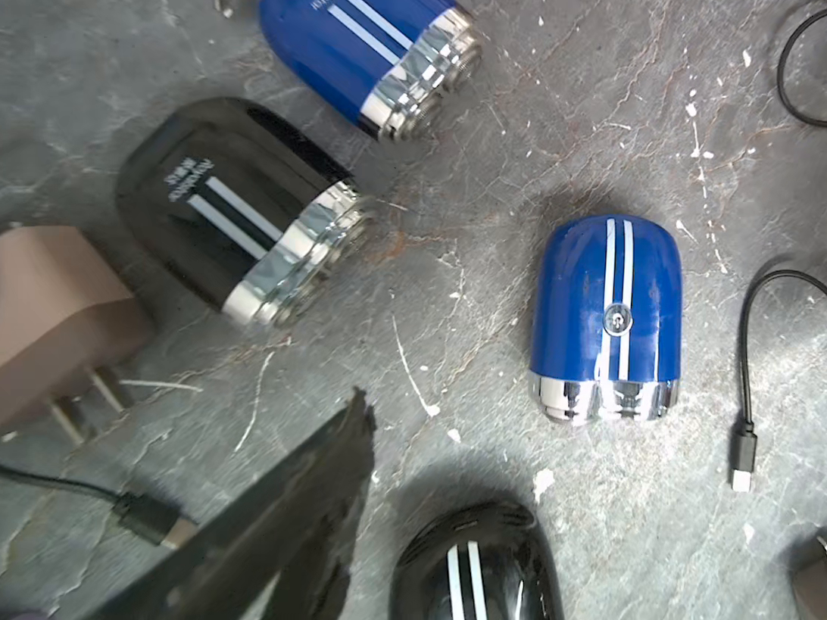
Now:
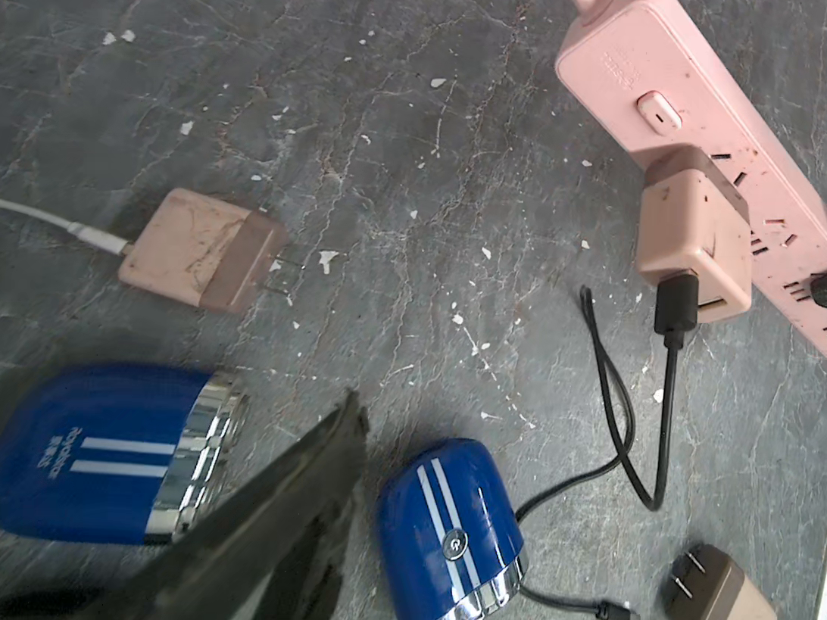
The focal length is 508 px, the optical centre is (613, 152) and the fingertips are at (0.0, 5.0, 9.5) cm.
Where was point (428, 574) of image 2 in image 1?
[580, 329]
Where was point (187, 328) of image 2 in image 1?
out of view
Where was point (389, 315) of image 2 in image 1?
[627, 64]
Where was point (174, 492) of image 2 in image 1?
[393, 89]
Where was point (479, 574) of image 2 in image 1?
[629, 368]
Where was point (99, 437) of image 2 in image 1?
out of view
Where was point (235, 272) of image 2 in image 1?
out of view
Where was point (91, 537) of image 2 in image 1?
[326, 94]
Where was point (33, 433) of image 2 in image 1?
out of view
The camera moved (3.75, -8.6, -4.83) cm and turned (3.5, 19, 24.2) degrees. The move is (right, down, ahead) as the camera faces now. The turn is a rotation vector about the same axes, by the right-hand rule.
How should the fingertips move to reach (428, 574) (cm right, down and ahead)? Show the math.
In image 1: (580, 329)
Lens distortion: small, but non-square pixels can throw off triangulation
Depth by eye ~ 21.3 cm
Right of the camera ~ -7.8 cm
Down from the camera ~ 16.6 cm
Offset = (right, down, depth) - fingertips = (-7.8, 16.6, 21.3) - (0.0, 5.0, 9.5) = (-7.8, 11.6, 11.8) cm
Is that point where the fingertips would close? no
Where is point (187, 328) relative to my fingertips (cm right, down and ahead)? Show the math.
In image 1: out of view, so can't triangulate
Depth by eye ~ 22.7 cm
Right of the camera ~ -19.1 cm
Down from the camera ~ 7.4 cm
Offset = (right, down, depth) - fingertips = (-19.1, 7.4, 22.7) - (0.0, 5.0, 9.5) = (-19.1, 2.4, 13.2) cm
Is that point where the fingertips would close? no
